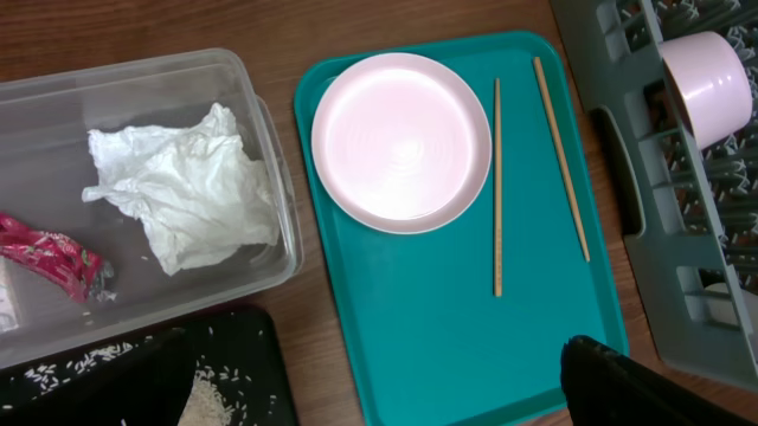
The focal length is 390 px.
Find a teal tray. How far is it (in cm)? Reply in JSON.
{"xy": [454, 349], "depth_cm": 40.8}
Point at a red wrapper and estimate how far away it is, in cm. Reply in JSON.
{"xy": [45, 252], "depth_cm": 32.3}
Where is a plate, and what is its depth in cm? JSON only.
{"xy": [400, 135], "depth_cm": 40.9}
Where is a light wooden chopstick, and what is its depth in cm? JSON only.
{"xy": [538, 63], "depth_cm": 44.2}
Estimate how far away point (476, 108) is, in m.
0.409
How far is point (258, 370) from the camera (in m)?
0.372
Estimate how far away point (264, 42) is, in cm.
39.7
